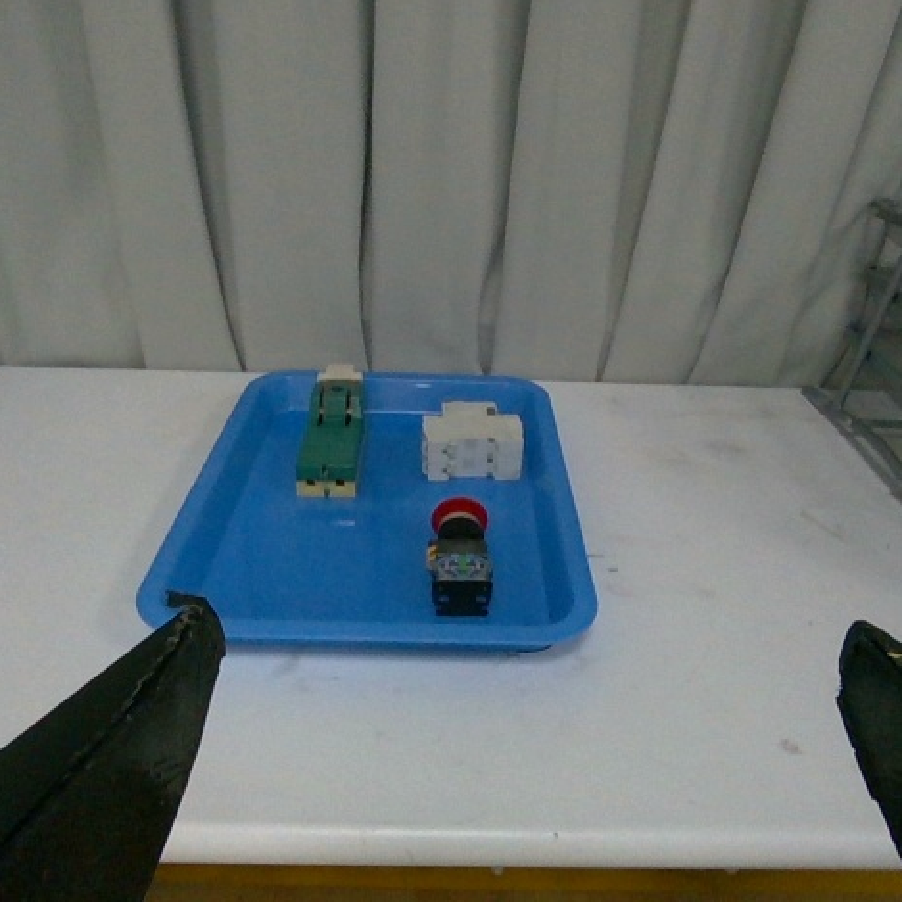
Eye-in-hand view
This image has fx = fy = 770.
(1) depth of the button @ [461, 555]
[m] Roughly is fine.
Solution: around 0.46m
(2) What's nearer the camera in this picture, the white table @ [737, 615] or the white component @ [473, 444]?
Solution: the white table
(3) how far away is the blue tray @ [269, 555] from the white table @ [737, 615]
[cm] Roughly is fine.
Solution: around 30cm
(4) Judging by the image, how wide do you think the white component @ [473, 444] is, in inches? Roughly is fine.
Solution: around 3in
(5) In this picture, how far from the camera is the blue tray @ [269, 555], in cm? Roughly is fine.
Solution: around 50cm
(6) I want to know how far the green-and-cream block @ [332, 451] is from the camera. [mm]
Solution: around 559mm
